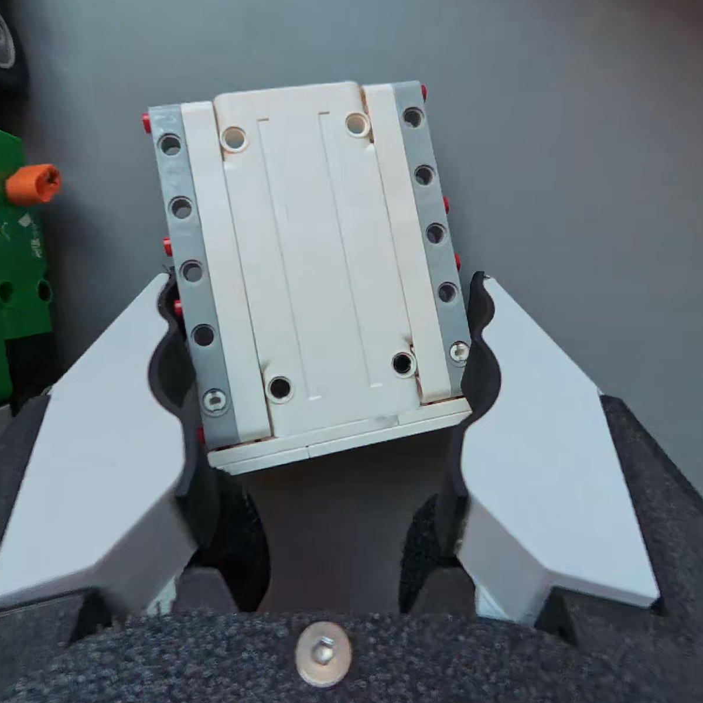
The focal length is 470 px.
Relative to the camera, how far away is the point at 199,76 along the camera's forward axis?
140 mm

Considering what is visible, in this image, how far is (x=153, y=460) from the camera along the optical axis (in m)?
0.076

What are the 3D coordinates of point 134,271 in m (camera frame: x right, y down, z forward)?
(-0.071, -0.027, 0.149)

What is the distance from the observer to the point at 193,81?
140mm

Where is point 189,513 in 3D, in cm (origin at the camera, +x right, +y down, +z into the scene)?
(-2.4, 2.4, 7.0)

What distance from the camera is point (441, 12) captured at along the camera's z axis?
14.0cm

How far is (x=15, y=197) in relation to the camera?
12.1 centimetres

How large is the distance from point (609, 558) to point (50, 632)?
7.0cm

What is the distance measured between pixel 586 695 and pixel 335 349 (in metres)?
0.082

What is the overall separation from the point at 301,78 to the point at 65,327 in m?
0.110

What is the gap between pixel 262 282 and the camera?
0.382 feet

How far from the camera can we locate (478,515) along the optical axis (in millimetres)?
71

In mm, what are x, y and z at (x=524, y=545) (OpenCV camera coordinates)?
(23, 26, 66)

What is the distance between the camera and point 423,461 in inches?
6.42

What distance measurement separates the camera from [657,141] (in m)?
0.149
